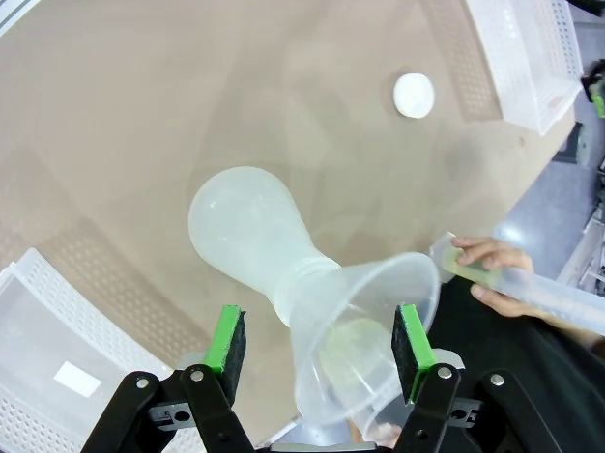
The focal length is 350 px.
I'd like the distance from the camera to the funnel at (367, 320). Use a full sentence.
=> The funnel at (367, 320) has a depth from the camera of 19.9 cm.
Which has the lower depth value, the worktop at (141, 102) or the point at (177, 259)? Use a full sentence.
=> Of the worktop at (141, 102) and the point at (177, 259), the camera is closer to the worktop at (141, 102).
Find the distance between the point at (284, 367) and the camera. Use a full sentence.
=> Measured from the camera, the point at (284, 367) is 43.4 cm away.
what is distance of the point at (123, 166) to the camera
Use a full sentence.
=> The distance between the lens and the point at (123, 166) is 27.9 cm.
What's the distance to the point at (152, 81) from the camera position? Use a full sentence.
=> The range from the camera to the point at (152, 81) is 26.7 cm.
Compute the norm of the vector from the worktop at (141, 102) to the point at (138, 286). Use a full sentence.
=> The distance separating the worktop at (141, 102) and the point at (138, 286) is roughly 17.5 cm.
